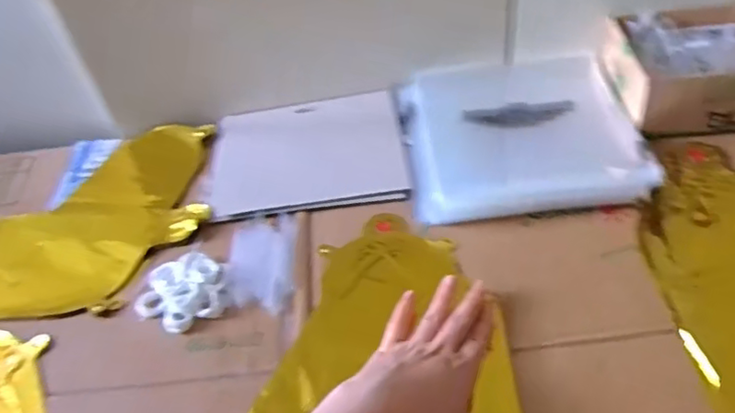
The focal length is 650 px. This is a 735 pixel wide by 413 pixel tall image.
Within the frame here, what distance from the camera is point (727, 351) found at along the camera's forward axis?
489 mm

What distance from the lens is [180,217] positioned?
25.09 inches

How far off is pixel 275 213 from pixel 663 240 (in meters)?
0.354

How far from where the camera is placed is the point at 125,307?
57.9cm

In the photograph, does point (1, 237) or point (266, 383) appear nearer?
point (266, 383)

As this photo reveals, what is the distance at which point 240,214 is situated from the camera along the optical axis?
64.8 cm

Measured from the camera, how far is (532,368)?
49.7cm

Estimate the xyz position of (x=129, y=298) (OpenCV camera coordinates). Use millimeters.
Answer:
(-216, 83, 590)

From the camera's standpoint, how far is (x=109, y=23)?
663 millimetres

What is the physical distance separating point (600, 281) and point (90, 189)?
535 millimetres

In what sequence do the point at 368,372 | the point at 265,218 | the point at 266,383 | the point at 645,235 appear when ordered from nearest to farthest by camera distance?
the point at 368,372 < the point at 266,383 < the point at 645,235 < the point at 265,218

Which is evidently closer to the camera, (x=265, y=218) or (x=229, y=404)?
(x=229, y=404)

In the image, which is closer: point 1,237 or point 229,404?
point 229,404

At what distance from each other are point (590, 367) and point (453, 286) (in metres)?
0.122

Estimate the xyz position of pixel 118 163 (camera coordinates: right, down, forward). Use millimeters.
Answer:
(-280, -48, 731)

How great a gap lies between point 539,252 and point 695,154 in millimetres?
195

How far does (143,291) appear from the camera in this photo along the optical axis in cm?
58.6

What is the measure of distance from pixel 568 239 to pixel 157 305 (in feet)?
1.215

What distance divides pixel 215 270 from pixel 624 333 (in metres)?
0.352

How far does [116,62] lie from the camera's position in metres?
0.691

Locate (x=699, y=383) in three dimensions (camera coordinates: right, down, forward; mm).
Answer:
(242, 129, 473)

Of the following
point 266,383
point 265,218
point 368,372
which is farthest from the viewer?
point 265,218

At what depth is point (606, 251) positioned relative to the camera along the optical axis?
22.05 inches
